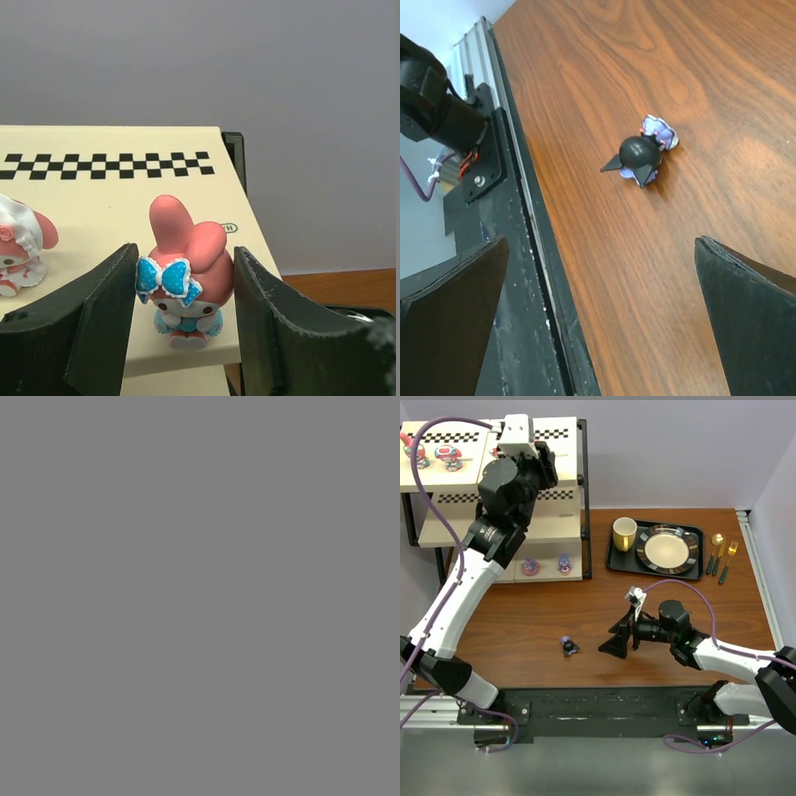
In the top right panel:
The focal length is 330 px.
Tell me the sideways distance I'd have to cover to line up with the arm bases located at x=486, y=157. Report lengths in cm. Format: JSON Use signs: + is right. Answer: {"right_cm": -14.8}
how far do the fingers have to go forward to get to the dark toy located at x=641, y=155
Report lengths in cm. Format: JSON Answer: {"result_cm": 11.5}
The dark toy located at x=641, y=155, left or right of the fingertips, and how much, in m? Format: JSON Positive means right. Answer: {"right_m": 0.033}
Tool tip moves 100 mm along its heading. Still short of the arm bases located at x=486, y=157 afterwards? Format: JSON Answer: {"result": true}
